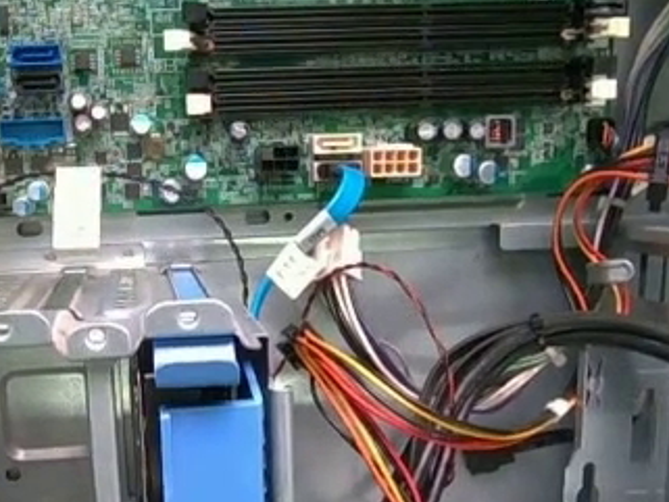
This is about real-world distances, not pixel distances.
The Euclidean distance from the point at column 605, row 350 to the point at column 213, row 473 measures 18cm.
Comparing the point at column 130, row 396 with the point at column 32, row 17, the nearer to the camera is the point at column 130, row 396.
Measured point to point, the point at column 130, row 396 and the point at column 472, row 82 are 19cm apart.
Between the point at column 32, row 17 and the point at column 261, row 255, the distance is 12cm.
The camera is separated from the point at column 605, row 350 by 29cm.
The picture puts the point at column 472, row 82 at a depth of 31cm.
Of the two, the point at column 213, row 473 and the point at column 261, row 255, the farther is the point at column 261, row 255.
